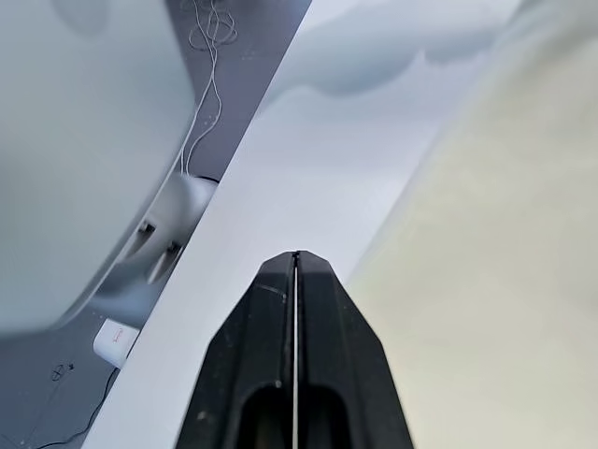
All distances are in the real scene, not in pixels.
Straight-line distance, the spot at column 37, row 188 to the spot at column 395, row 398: 0.112 m.
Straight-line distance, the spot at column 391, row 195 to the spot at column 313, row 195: 0.038 m.
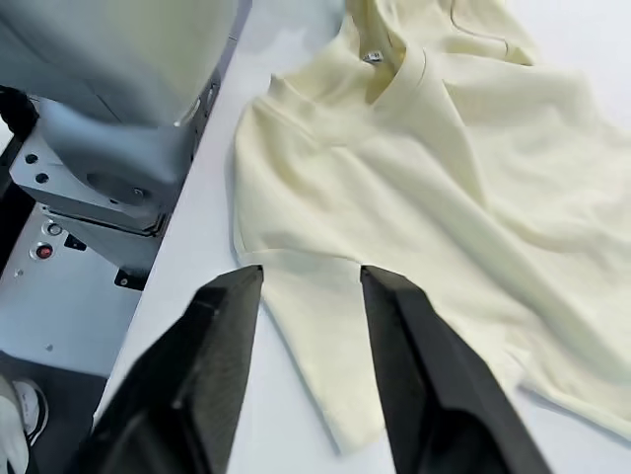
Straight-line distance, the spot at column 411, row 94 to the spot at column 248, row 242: 0.151 m.
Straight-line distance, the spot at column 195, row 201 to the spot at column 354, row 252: 0.096 m.
